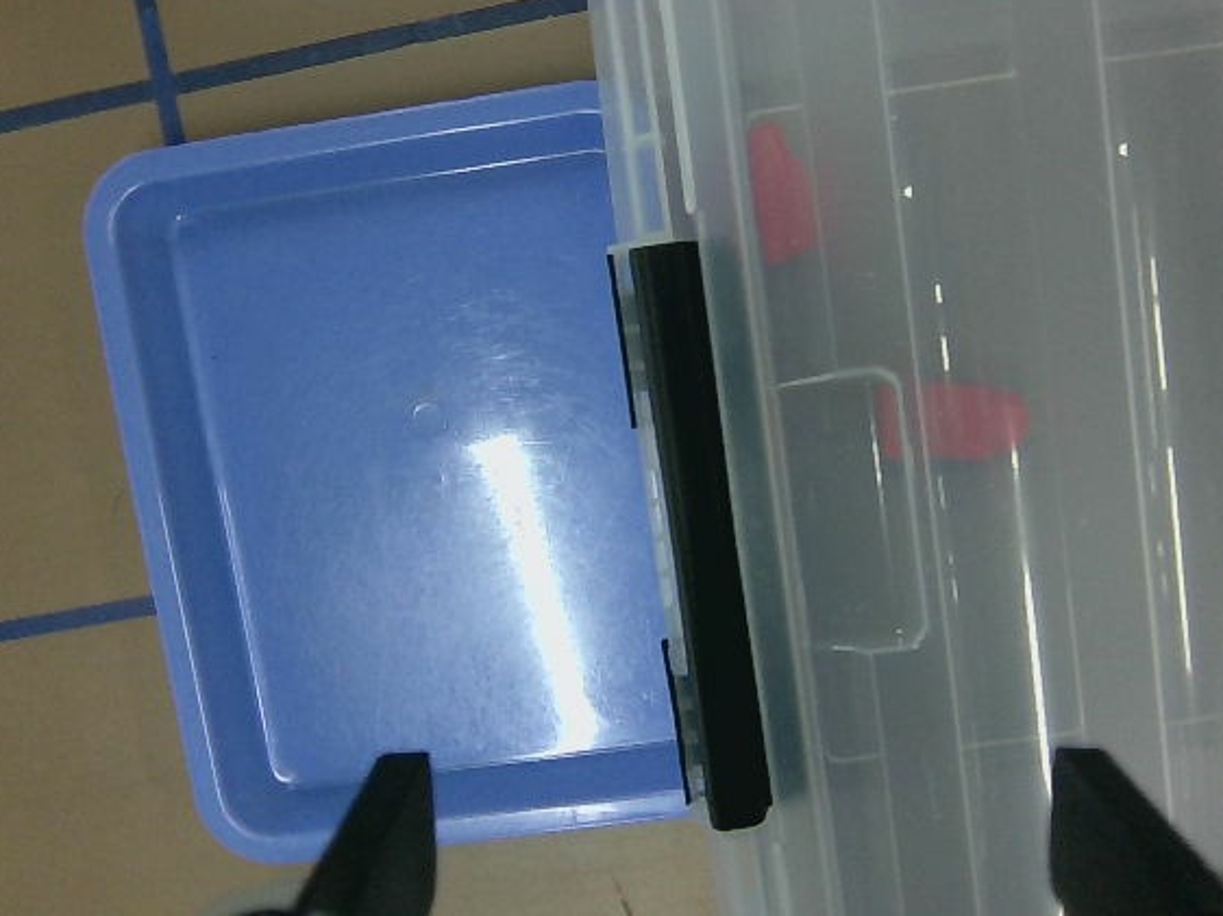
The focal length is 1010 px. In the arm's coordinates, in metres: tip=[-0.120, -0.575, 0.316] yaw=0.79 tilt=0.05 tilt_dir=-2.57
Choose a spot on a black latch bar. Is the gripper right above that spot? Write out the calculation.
Black latch bar: at (697, 547)
Going straight down, the gripper lands at: (733, 544)
Gap right in the picture: about -0.011 m
Gap up in the picture: about -0.001 m
Picture right, in the arm's axes = (cos(yaw), sin(yaw)) = (cos(0.79), sin(0.79)) = (0.704, 0.710)
Picture up, in the arm's axes = (-sin(yaw), cos(yaw)) = (-0.710, 0.704)
Move = gap right * picture right + gap up * picture up = -0.011 * (0.704, 0.710) + (-0.001) * (-0.710, 0.704) = (-0.007, -0.009) m
New position = tip + move = (-0.120, -0.575) + (-0.007, -0.009) = (-0.127, -0.584) m
Distance to move = sqrt((-0.007)^2 + (-0.009)^2) = 0.011 m
Lined up (within 0.02 m)? 0.011 < 0.02, so yes
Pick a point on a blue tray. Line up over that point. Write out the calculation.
Blue tray: at (381, 525)
Going straight down, the gripper lands at: (733, 544)
Gap right in the picture: about -0.165 m
Gap up in the picture: about -0.034 m
Picture right, in the arm's axes = (cos(yaw), sin(yaw)) = (cos(0.79), sin(0.79)) = (0.704, 0.710)
Picture up, in the arm's axes = (-sin(yaw), cos(yaw)) = (-0.710, 0.704)
Move = gap right * picture right + gap up * picture up = -0.165 * (0.704, 0.710) + (-0.034) * (-0.710, 0.704) = (-0.092, -0.141) m
New position = tip + move = (-0.120, -0.575) + (-0.092, -0.141) = (-0.212, -0.716) m
Distance to move = sqrt((-0.092)^2 + (-0.141)^2) = 0.168 m
Lined up before moving (within 0.02 m)? 0.168 >= 0.02, so no
